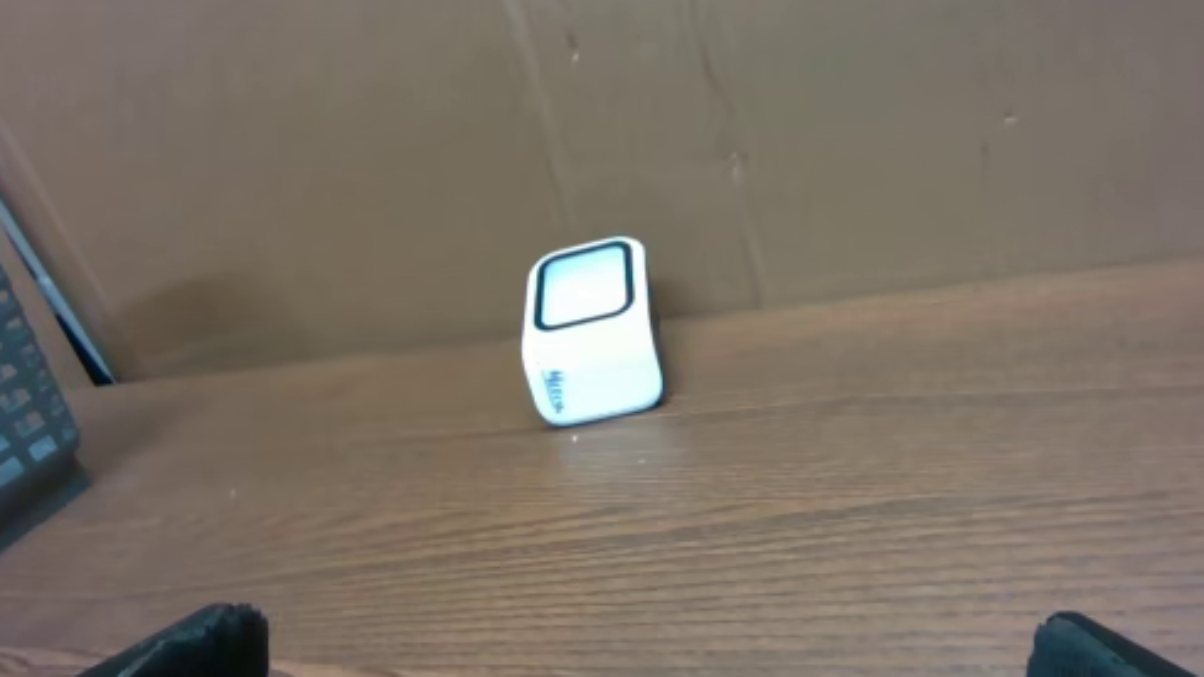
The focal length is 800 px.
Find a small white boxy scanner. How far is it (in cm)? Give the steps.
Pixel: (589, 331)
Endpoints: (522, 342), (654, 322)
Size in the image = sqrt((654 - 522)**2 + (342 - 322)**2) = 134 px
Actual size ~ 9.1 cm
Depth = focal length * actual size / size in the image = 800 * 9.1 / 134 = 54.3 cm
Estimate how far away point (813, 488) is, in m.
0.422
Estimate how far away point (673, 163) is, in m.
0.623
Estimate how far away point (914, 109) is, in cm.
55.2
